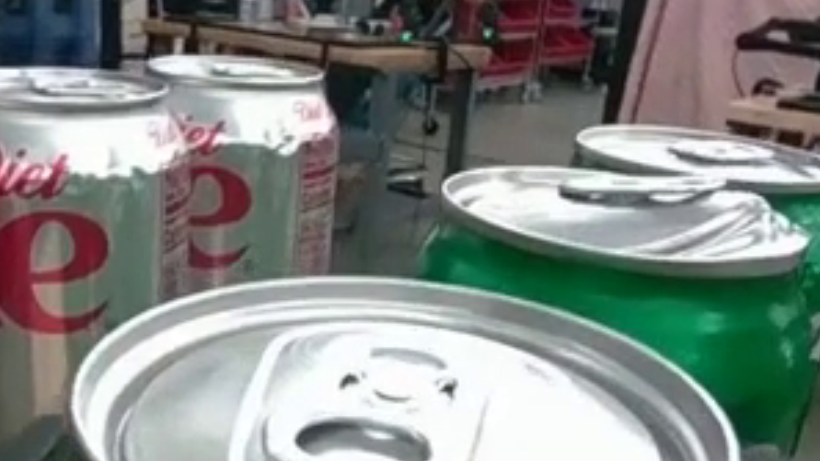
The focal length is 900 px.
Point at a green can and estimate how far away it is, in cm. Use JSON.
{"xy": [658, 252], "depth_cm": 12.3}
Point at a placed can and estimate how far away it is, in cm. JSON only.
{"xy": [255, 120], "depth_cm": 25.1}
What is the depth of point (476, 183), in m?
0.15
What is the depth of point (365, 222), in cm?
325.6
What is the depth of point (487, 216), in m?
0.14
